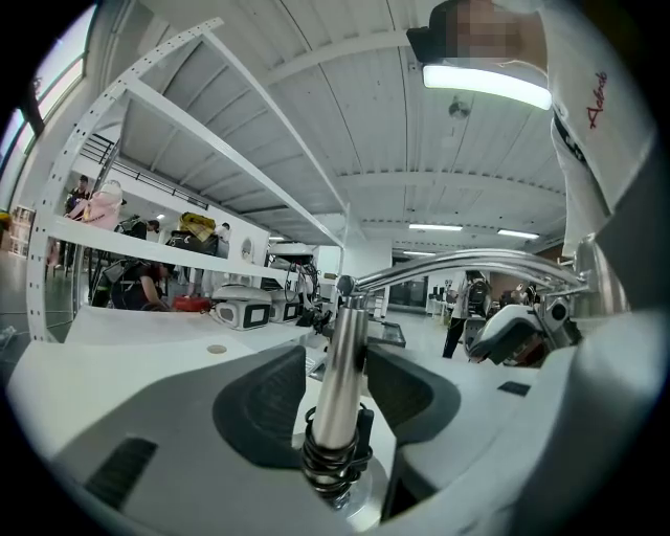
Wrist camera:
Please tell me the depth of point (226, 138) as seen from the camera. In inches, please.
30.2 inches.
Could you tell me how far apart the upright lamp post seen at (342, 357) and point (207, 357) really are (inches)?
16.3 inches.
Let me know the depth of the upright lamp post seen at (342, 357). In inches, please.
4.2 inches.
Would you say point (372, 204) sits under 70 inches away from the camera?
No.
